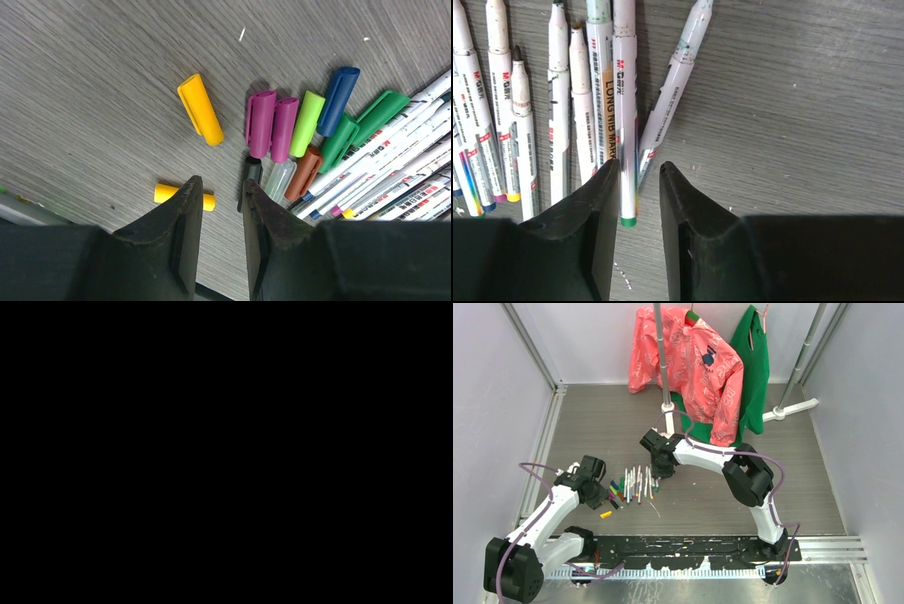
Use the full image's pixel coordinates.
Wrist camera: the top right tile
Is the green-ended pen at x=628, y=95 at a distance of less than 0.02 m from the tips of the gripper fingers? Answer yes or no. No.
